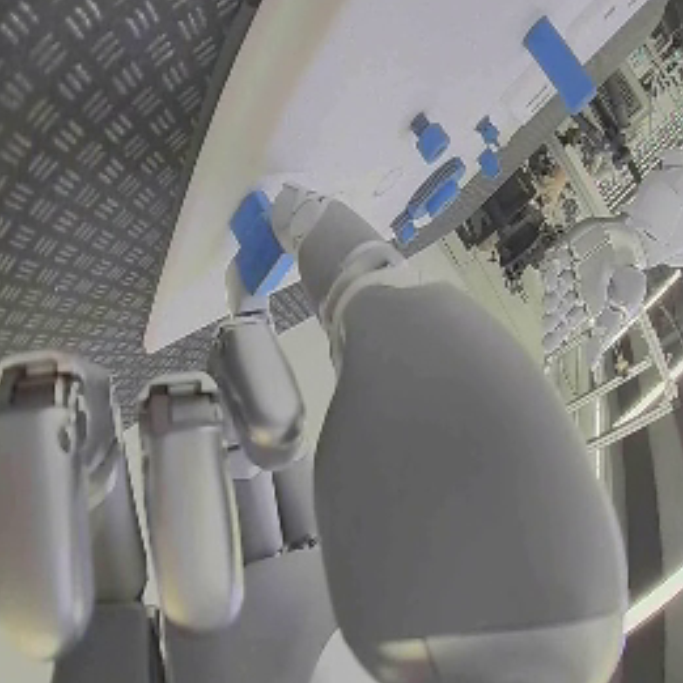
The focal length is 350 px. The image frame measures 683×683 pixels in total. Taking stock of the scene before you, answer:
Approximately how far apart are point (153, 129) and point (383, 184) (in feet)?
0.51

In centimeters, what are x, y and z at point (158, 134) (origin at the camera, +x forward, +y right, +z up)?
(8.4, -5.1, 4.6)

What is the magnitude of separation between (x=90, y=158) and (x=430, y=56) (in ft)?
0.36

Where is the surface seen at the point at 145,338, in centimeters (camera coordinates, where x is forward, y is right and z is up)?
(17.1, -10.4, 0.1)

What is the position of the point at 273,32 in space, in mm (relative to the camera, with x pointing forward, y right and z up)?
(72, -17, 60)

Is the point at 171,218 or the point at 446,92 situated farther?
the point at 446,92

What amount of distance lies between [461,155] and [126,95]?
286 millimetres

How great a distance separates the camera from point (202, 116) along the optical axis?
0.09 metres

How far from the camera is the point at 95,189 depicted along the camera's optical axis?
82mm

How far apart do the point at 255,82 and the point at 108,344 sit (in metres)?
0.13

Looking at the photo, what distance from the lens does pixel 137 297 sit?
0.14m

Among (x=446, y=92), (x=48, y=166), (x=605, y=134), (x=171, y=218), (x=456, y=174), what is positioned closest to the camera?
(x=48, y=166)

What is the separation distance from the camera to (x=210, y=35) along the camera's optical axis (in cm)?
7.0

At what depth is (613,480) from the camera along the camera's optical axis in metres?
2.25

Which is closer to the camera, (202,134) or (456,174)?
(202,134)

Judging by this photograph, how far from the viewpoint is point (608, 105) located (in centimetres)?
64.0

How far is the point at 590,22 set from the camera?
0.582 feet

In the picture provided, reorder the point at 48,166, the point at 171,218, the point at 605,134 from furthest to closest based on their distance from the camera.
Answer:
the point at 605,134 > the point at 171,218 > the point at 48,166

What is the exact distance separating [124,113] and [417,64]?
0.09m

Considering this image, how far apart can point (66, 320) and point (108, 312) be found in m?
0.02

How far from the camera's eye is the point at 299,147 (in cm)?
11.5

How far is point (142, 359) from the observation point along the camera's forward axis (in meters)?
0.20

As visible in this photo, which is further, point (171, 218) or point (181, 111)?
point (171, 218)
